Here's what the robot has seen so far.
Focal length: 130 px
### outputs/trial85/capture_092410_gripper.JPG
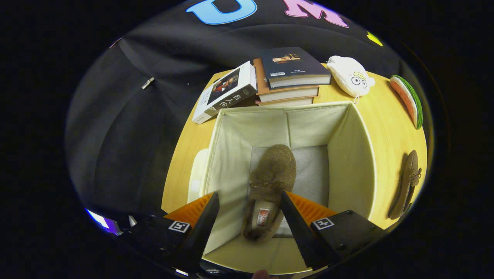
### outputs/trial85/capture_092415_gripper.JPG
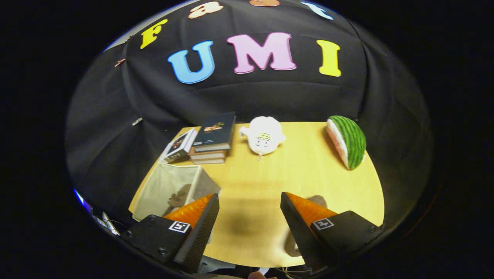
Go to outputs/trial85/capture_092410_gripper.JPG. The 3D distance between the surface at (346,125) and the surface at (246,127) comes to 0.164 meters.
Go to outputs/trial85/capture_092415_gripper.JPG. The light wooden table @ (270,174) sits 0.449 meters from the camera.
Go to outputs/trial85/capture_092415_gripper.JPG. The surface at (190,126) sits 0.869 meters from the camera.
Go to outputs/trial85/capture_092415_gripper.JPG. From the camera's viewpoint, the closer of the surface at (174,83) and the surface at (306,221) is the surface at (306,221).
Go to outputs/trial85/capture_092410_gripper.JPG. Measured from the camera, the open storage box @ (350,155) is 0.138 meters away.
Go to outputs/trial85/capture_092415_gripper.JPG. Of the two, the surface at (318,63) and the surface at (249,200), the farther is the surface at (318,63).
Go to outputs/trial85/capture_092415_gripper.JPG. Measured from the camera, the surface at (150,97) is 0.681 meters away.
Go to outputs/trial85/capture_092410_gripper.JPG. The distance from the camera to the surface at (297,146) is 0.272 meters.
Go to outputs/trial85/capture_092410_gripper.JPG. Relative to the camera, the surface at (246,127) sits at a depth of 0.214 meters.
